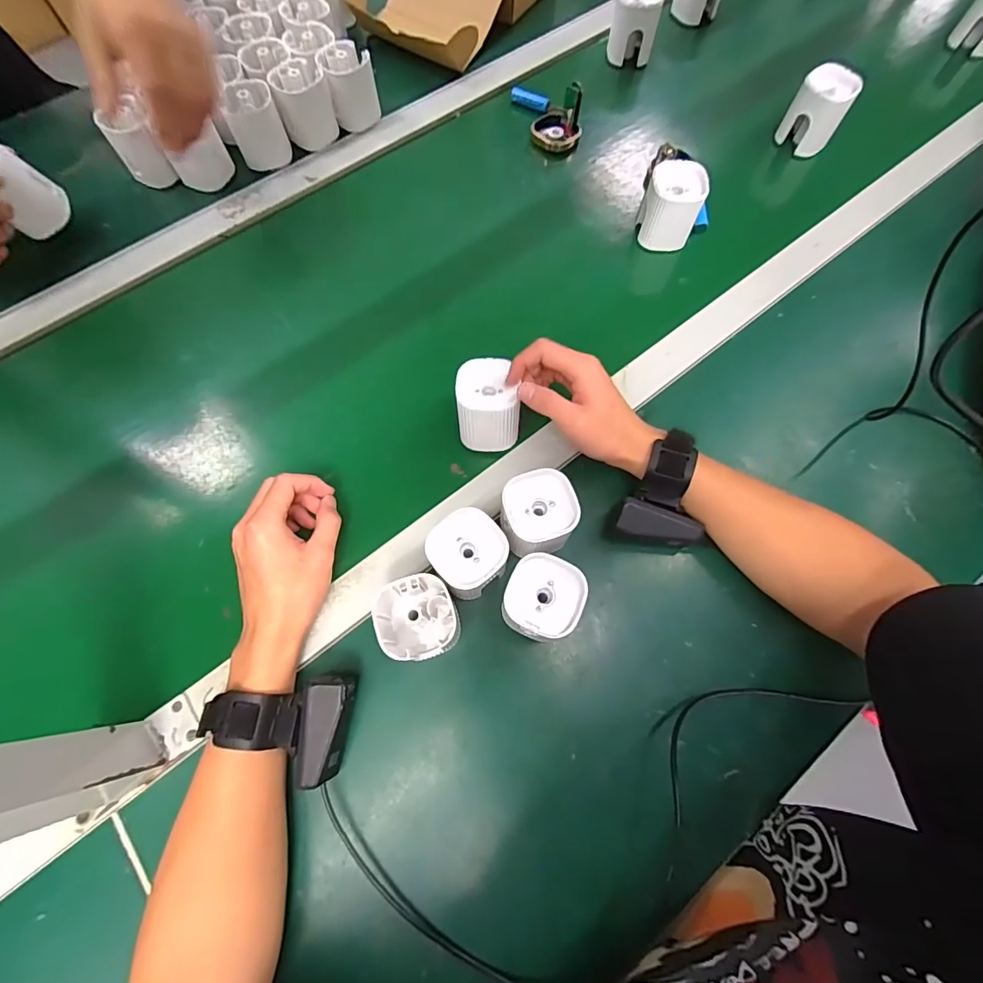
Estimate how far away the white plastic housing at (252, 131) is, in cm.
54.6
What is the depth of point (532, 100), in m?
0.595
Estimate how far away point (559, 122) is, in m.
0.550
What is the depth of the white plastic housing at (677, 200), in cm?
50.8
